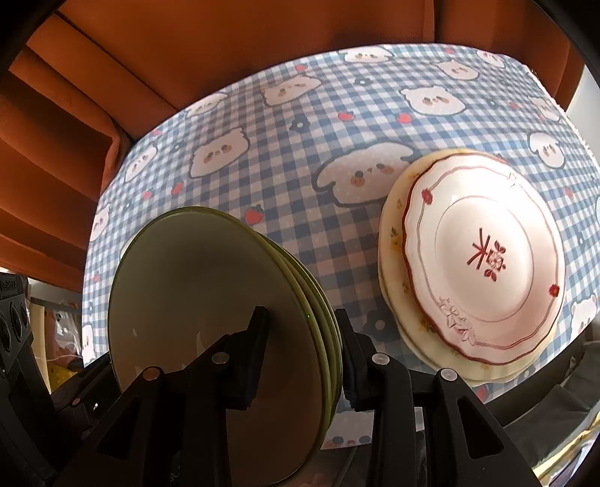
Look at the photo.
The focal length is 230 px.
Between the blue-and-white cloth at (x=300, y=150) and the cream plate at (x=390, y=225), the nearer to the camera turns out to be the cream plate.
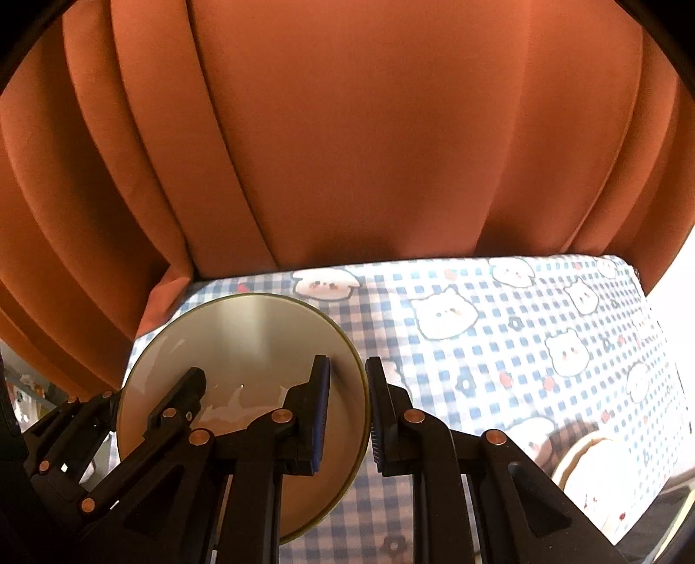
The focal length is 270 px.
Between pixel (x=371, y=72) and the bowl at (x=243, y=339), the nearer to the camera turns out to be the bowl at (x=243, y=339).
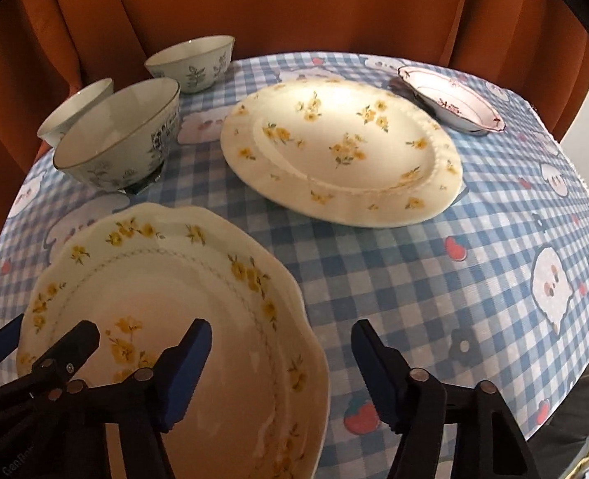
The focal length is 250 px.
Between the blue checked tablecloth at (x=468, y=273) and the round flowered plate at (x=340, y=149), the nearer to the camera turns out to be the blue checked tablecloth.
